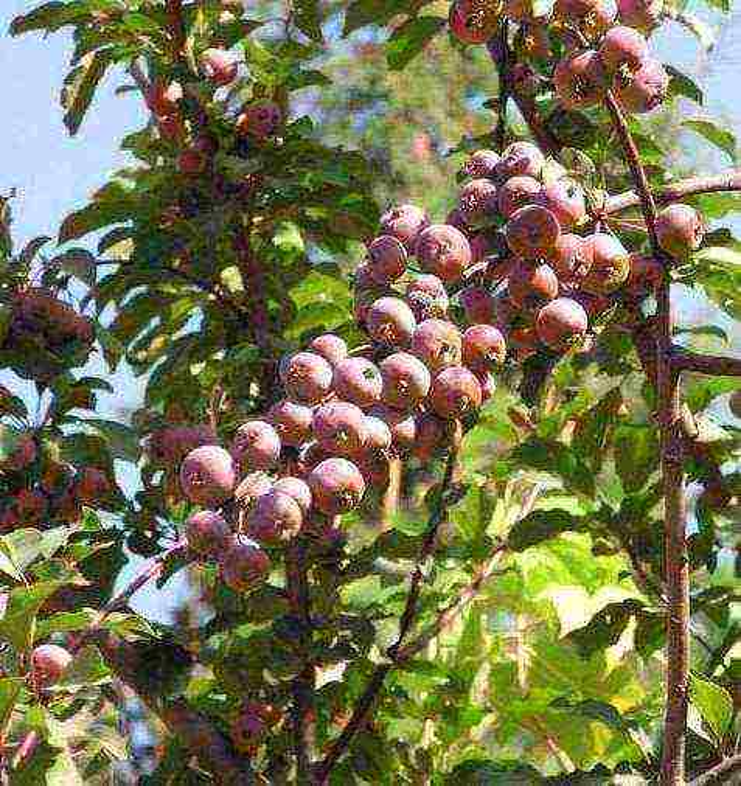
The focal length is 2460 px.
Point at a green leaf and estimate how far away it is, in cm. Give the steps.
Position in the image: (83, 87)
Endpoints: (67, 129), (100, 50)
Span in the image = sqrt((100 - 67)^2 + (129 - 50)^2) = 86 px
Real span ≈ 7.4 cm
Distance from the camera = focal length * real span / span in the image = 2460 * 7.4 / 86 = 211.7 cm
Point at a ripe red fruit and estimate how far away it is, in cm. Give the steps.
Position in the image: (208, 476)
Endpoints: (207, 505), (210, 445)
Span in the image = sqrt((210 - 207)^2 + (505 - 445)^2) = 60 px
Real span ≈ 3.5 cm
Distance from the camera = focal length * real span / span in the image = 2460 * 3.5 / 60 = 143.5 cm
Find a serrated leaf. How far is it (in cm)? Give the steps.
Position in the image: (712, 704)
Endpoints: (695, 674), (726, 730)
Span in the image = sqrt((726 - 695)^2 + (730 - 674)^2) = 64 px
Real span ≈ 4.2 cm
Distance from the camera = focal length * real span / span in the image = 2460 * 4.2 / 64 = 161.4 cm
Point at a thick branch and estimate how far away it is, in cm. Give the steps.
Position in the image: (403, 625)
Endpoints: (322, 783), (459, 435)
Span in the image = sqrt((459 - 322)^2 + (783 - 435)^2) = 374 px
Real span ≈ 27.2 cm
Distance from the camera = focal length * real span / span in the image = 2460 * 27.2 / 374 = 178.9 cm
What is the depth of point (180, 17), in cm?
201.8
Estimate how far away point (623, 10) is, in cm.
151.8
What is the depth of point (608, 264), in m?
1.475
